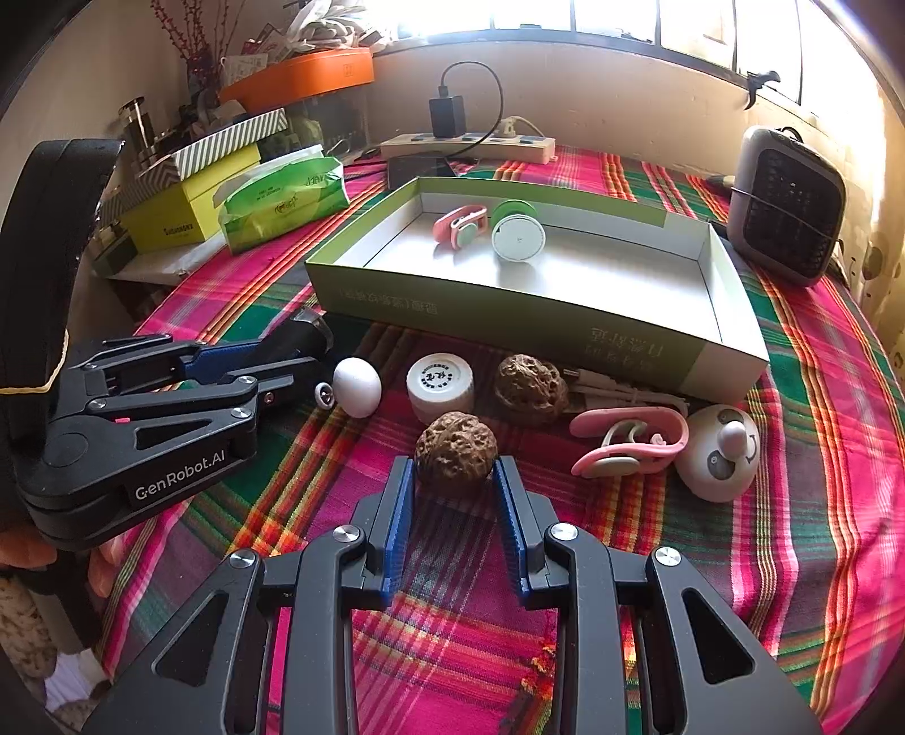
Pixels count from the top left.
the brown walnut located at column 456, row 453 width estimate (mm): 28
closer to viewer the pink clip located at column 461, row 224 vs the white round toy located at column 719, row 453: white round toy
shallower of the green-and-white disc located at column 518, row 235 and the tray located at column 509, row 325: tray
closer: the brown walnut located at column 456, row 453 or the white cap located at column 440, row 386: brown walnut
